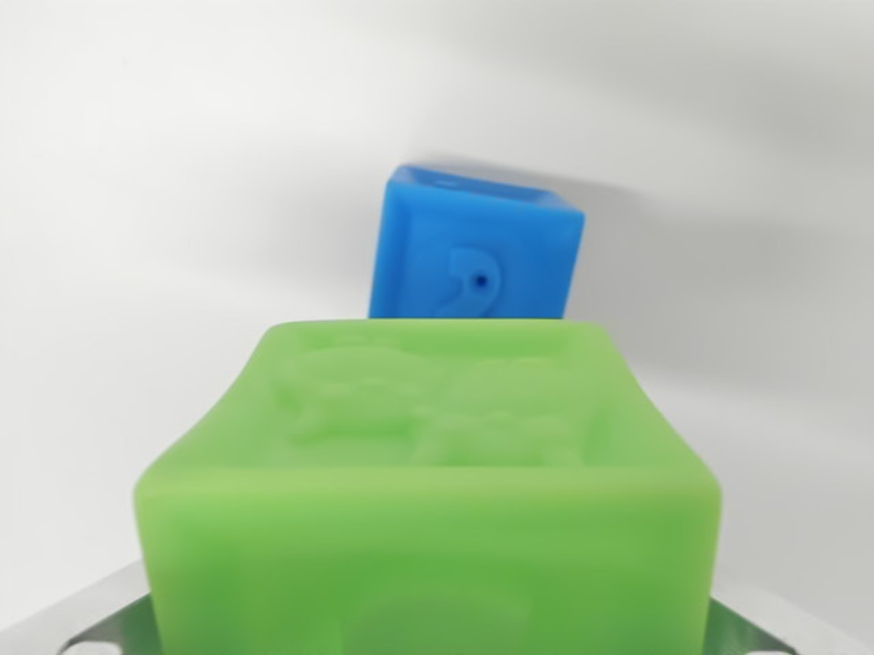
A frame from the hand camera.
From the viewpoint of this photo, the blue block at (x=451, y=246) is 188 millimetres away.
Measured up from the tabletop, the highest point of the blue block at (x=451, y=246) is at 51 millimetres.
